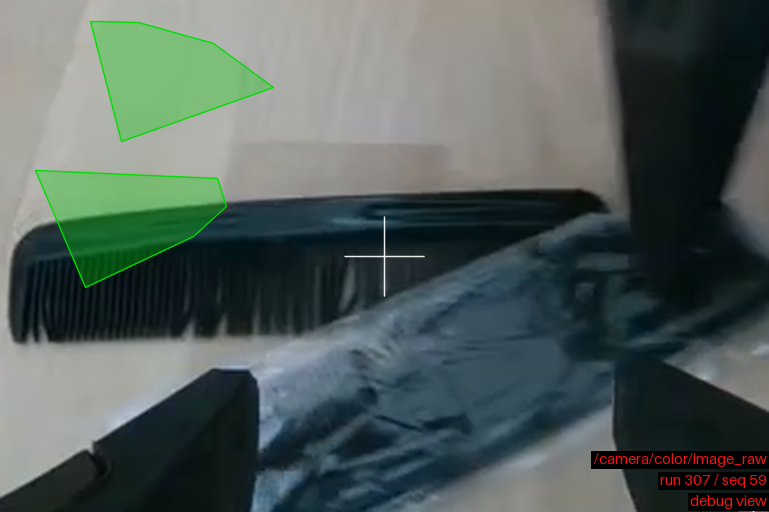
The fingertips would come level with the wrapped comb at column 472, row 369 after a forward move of 0.028 metres.
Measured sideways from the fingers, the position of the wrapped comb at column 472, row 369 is 0.010 metres to the right.
